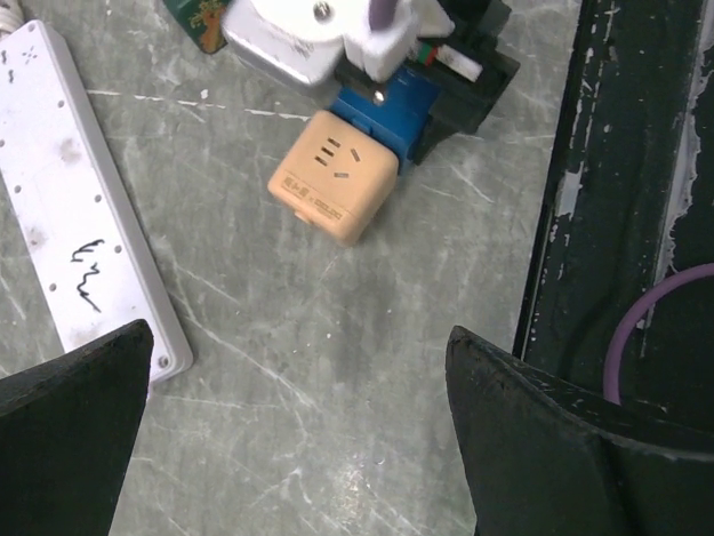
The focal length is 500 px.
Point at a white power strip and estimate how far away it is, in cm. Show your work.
Pixel: (103, 286)
Edges: (22, 230), (123, 189)
Size in the image = sqrt((123 - 22)^2 + (230 - 189)^2) = 109 px
Physical size: about 8.2 cm
Depth = focal length * physical size / size in the image = 500 * 8.2 / 109 = 37.6 cm
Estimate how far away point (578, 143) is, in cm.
31.4
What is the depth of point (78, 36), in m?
0.413
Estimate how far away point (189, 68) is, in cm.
38.6
